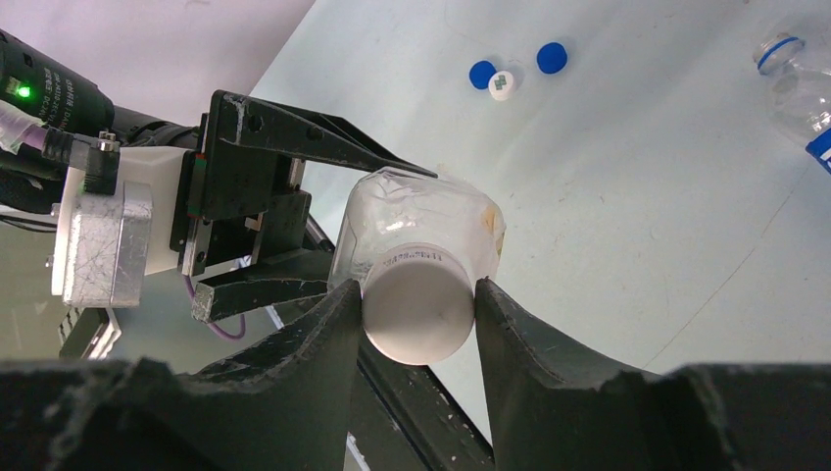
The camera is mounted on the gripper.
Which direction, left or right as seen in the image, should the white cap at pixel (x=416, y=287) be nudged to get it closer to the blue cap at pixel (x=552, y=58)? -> right
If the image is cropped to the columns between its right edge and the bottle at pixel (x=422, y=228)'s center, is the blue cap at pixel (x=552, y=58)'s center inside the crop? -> yes
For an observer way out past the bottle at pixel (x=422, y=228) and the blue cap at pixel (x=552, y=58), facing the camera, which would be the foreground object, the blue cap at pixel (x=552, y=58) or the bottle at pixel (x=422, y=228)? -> the blue cap
